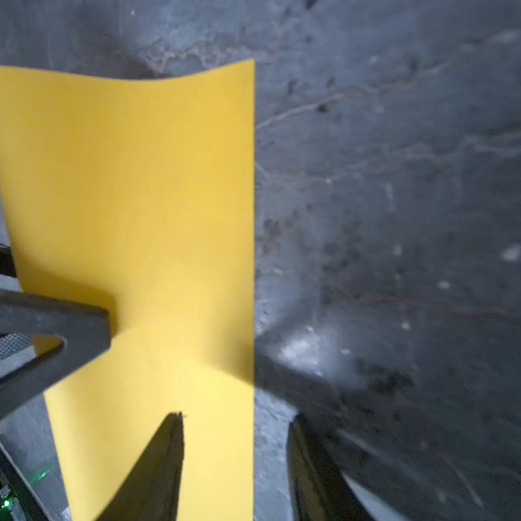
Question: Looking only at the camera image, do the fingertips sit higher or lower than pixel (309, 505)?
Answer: In the camera image, the fingertips appear higher than pixel (309, 505).

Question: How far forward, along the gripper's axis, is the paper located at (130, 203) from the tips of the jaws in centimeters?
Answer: 3.9 centimeters forward.

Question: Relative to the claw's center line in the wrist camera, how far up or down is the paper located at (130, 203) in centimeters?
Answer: Should be 5.8 centimeters up.

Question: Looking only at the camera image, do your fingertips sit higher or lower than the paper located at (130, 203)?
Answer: The fingertips are lower in the camera image.

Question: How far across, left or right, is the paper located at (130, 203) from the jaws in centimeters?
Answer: Roughly 3.5 centimeters left for the paper located at (130, 203).

